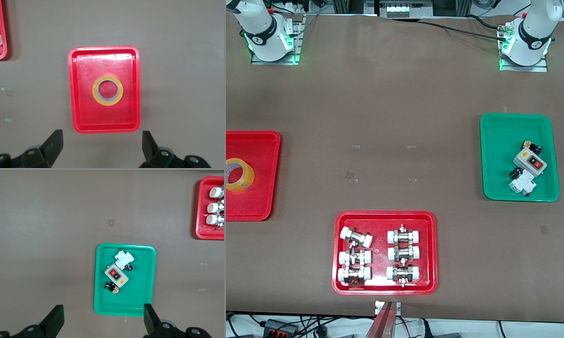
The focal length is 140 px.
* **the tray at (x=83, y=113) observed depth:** 55 cm
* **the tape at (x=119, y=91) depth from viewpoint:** 50 cm
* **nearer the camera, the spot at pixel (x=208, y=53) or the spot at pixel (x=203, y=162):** the spot at pixel (x=203, y=162)
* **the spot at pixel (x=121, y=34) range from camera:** 52 cm
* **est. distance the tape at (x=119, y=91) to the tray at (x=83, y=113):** 18 cm
